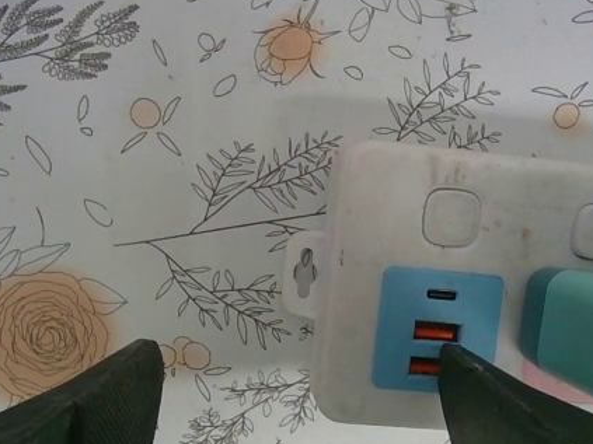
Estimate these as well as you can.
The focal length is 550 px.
Operator: The white power strip seen at (x=523, y=185) - right of the hand or not?
Robot: yep
